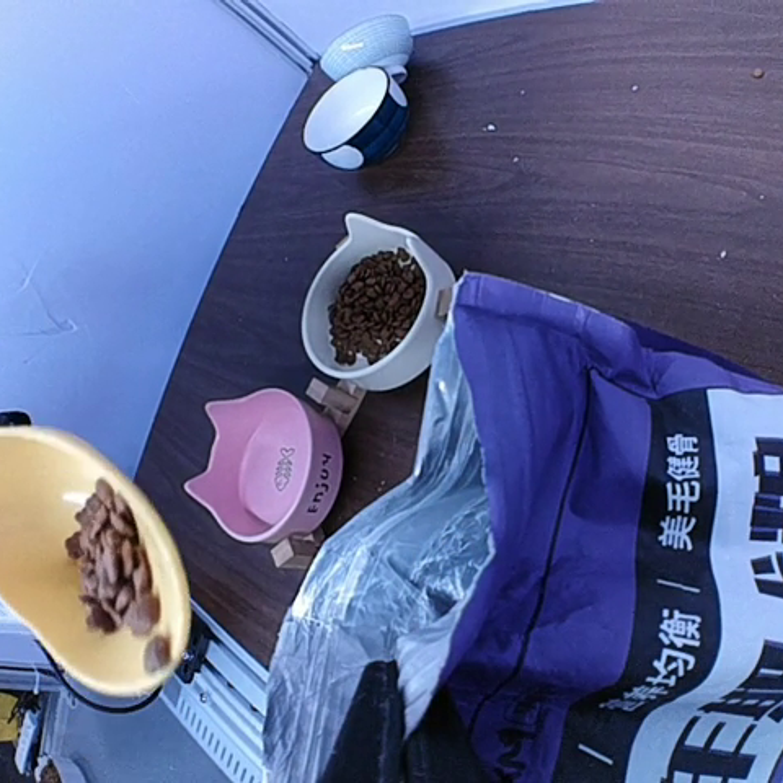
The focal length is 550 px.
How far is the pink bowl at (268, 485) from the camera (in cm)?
45.5
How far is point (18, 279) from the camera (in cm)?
54.8
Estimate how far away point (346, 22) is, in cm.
64.9
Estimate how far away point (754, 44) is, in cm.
32.6
